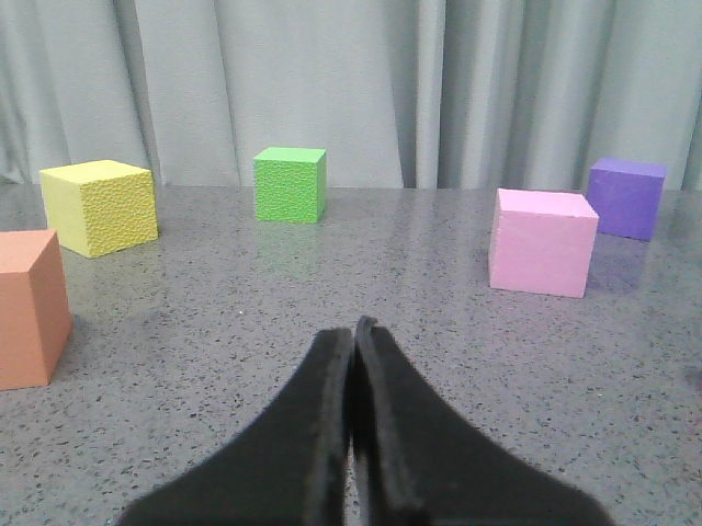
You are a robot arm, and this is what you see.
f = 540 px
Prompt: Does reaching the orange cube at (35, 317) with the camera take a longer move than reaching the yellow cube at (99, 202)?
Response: no

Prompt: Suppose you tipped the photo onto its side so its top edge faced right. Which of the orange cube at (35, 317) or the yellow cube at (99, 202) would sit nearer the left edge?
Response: the orange cube

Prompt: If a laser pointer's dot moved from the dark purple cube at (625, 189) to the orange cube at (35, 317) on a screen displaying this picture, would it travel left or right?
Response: left

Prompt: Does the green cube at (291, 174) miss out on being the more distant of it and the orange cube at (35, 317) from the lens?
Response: no

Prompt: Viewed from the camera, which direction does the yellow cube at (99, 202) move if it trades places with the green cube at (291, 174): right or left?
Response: right

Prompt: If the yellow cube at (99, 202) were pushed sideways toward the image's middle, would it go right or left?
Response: right

